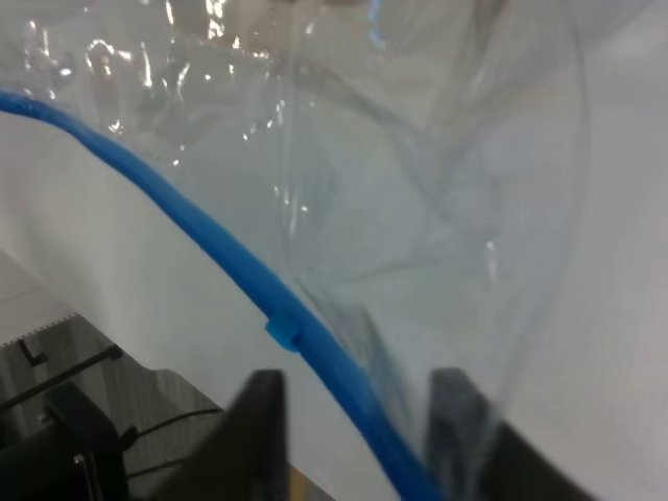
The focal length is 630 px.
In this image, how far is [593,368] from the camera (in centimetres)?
21.6

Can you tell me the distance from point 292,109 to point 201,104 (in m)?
0.069

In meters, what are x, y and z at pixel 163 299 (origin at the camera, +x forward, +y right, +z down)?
(0.426, -0.114, 0.030)

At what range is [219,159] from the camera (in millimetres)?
330

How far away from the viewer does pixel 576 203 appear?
0.200m

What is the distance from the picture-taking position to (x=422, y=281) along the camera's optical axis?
0.847 ft

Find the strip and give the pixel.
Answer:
[209, 246]

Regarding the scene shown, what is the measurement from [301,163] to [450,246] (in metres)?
0.084

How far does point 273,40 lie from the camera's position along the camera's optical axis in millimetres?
272

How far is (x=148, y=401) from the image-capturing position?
199.3 centimetres

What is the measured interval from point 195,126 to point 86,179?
5.89 inches

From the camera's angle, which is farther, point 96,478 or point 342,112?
point 96,478

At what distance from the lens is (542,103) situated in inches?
7.74

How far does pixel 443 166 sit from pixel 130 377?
1971 mm

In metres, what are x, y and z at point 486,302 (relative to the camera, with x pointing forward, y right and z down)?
(0.239, 0.059, 0.018)

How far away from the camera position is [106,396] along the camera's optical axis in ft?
7.375

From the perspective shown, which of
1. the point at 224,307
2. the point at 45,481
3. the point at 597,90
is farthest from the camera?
the point at 45,481

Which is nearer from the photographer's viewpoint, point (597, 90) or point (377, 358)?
point (597, 90)
